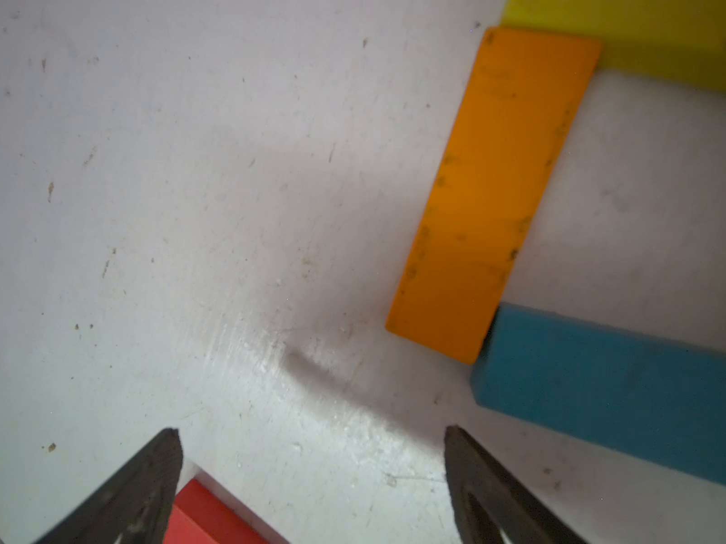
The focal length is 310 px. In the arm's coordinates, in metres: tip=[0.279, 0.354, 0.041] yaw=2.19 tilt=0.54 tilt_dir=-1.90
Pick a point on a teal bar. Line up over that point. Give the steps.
Teal bar: pixel (658, 399)
Going straight down, the gripper lands at: (346, 403)
Gap right in the picture: about 0.088 m
Gap up in the picture: about 0.021 m
Picture right, in the arm's axes = (cos(yaw), sin(yaw)) = (cos(2.19), sin(2.19)) = (-0.580, 0.814)
Picture up, in the arm's axes = (-sin(yaw), cos(yaw)) = (-0.814, -0.580)
Move = gap right * picture right + gap up * picture up = 0.088 * (-0.580, 0.814) + 0.021 * (-0.814, -0.580) = (-0.068, 0.059) m
New position = tip + move = (0.279, 0.354) + (-0.068, 0.059) = (0.211, 0.413) m
Length of the move = sqrt((-0.068)^2 + 0.059^2) = 0.090 m
Lined up to begin with (within 0.02 m)? 0.090 >= 0.02, so no
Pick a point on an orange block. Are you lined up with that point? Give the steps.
Orange block: pixel (534, 69)
Going straight down, the gripper lands at: (346, 403)
Gap right in the picture: about 0.057 m
Gap up in the picture: about 0.104 m
Picture right, in the arm's axes = (cos(yaw), sin(yaw)) = (cos(2.19), sin(2.19)) = (-0.580, 0.814)
Picture up, in the arm's axes = (-sin(yaw), cos(yaw)) = (-0.814, -0.580)
Move = gap right * picture right + gap up * picture up = 0.057 * (-0.580, 0.814) + 0.104 * (-0.814, -0.580) = (-0.118, -0.014) m
New position = tip + move = (0.279, 0.354) + (-0.118, -0.014) = (0.161, 0.340) m
Length of the move = sqrt((-0.118)^2 + (-0.014)^2) = 0.119 m
Lined up (within 0.02 m)? 0.119 >= 0.02, so no
